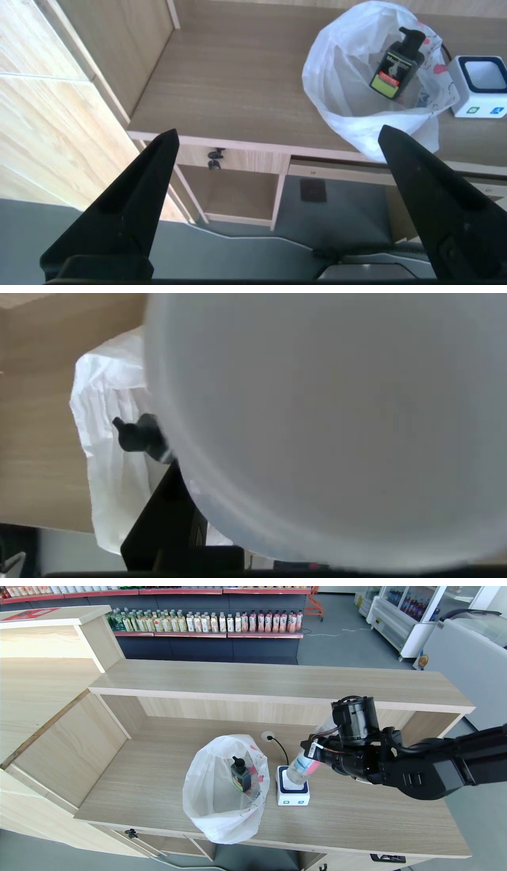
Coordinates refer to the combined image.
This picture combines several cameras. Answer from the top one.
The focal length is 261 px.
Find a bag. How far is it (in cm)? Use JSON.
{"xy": [349, 118], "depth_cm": 40.1}
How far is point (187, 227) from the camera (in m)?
1.084
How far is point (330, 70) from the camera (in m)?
0.542
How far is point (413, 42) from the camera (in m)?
0.431
